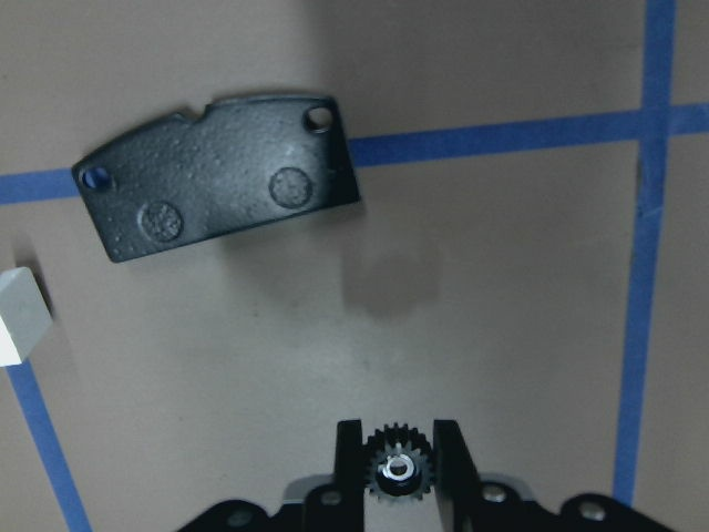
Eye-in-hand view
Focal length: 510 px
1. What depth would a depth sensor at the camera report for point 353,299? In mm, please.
193 millimetres
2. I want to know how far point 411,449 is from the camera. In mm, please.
153 millimetres
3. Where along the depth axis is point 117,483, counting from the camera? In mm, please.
218 millimetres
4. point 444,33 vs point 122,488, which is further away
point 122,488
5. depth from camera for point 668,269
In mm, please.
194 millimetres
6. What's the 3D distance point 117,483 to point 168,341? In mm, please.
73 millimetres
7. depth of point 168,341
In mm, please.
196 millimetres
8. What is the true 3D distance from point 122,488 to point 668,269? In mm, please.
238 millimetres
